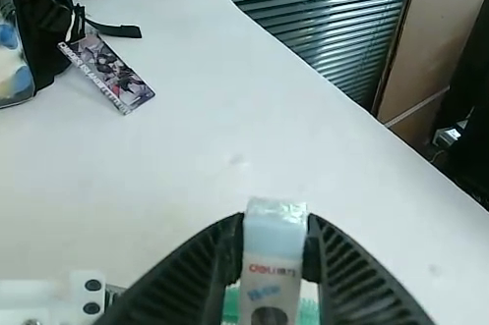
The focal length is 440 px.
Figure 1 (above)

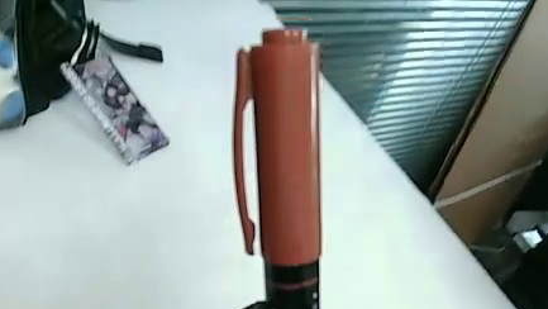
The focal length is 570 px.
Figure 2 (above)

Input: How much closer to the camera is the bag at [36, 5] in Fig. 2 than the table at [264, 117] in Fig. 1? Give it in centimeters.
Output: 10.5 centimetres
